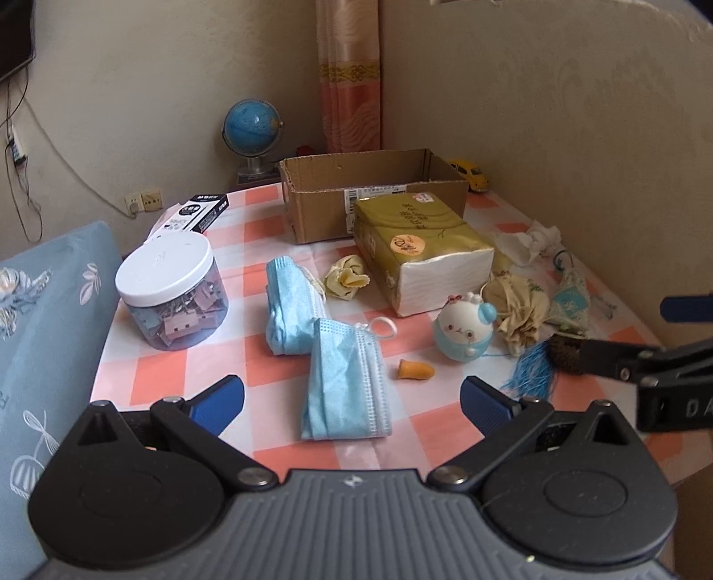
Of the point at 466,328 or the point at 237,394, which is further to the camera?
the point at 466,328

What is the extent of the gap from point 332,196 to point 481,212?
23.7 cm

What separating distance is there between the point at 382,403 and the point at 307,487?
155 mm

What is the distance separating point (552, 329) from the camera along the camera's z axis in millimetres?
276

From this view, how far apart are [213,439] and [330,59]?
0.997 meters

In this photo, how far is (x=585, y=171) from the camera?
32.6cm

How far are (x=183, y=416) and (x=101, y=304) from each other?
83.8cm

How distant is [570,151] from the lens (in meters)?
0.339

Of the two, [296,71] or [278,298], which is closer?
[278,298]

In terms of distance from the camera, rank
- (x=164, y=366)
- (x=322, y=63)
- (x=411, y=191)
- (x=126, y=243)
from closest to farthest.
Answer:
(x=164, y=366)
(x=411, y=191)
(x=322, y=63)
(x=126, y=243)

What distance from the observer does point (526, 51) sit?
337mm

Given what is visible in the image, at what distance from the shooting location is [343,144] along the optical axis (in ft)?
2.975

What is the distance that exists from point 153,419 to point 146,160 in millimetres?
1394

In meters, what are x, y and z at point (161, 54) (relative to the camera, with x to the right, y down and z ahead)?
(-0.713, -0.918, 0.828)

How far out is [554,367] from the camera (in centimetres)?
24.1

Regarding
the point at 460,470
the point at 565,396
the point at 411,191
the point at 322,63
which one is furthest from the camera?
the point at 322,63

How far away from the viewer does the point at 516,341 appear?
0.833ft

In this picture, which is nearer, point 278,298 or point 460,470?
point 460,470

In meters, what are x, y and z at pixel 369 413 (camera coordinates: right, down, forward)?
(0.011, 0.072, 0.204)

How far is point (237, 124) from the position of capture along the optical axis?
3.168ft

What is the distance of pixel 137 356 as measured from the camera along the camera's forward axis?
269mm

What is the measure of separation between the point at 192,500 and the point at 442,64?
2.479 ft

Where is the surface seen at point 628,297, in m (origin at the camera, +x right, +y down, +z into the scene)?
(0.336, -0.003, 0.299)
